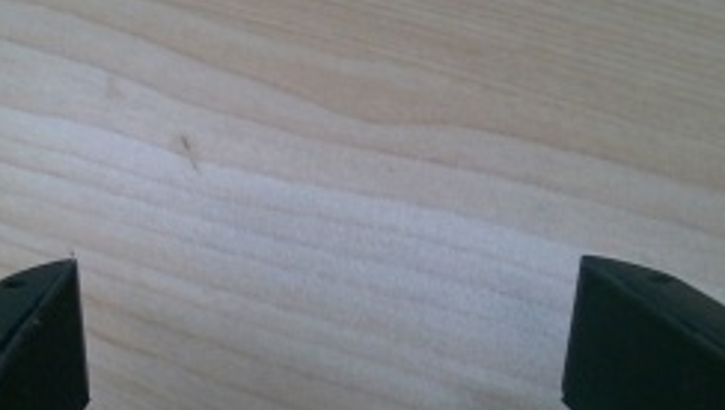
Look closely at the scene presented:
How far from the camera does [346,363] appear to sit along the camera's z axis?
0.391ft

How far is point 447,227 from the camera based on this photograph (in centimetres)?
13.5

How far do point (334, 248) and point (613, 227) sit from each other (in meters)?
0.056

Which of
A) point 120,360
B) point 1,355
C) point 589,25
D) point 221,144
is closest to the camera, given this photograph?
point 1,355

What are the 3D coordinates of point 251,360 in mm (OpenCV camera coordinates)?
(-21, 29, 118)

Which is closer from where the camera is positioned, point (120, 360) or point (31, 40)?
point (120, 360)

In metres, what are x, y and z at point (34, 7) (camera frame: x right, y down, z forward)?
(-0.086, -0.052, 0.162)

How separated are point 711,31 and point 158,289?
0.460 feet

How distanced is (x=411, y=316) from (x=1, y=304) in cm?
7.5

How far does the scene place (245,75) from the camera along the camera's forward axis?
0.503 ft

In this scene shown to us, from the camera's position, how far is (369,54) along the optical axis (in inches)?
6.23

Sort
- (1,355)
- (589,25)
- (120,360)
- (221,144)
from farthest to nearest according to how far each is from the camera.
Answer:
(589,25) → (221,144) → (120,360) → (1,355)

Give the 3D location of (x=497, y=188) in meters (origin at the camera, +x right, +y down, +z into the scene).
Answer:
(0.027, -0.003, 0.141)

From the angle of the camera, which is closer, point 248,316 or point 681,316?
point 681,316

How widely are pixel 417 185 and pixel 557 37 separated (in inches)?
2.14

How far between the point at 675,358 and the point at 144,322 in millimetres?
88

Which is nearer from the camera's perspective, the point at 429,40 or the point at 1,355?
the point at 1,355

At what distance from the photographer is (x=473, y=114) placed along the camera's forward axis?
0.151 m

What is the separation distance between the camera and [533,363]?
0.122 meters

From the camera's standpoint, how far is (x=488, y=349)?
0.123 m

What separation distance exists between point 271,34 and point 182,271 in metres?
0.067

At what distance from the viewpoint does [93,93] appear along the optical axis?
0.487 ft

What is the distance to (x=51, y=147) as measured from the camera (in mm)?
140
